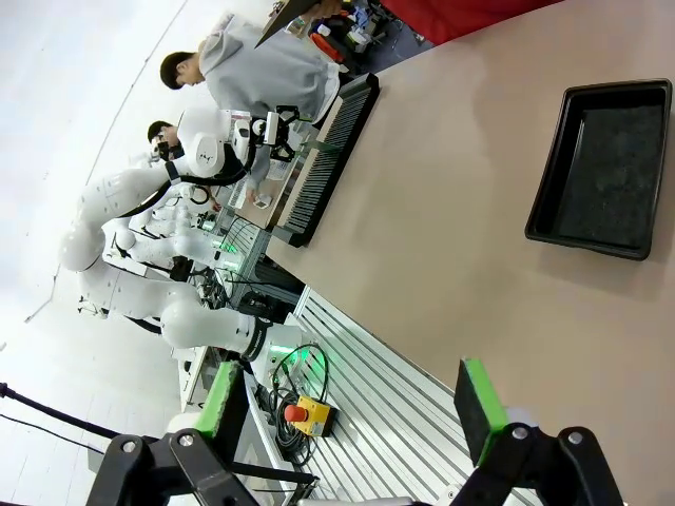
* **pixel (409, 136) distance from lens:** 68cm.
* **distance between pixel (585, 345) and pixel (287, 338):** 86cm.
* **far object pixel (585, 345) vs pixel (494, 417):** Pixel (585, 345).
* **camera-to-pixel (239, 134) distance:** 87cm.
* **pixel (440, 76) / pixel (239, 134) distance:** 49cm.
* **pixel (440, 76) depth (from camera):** 67cm.
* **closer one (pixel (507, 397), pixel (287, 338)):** Pixel (507, 397).
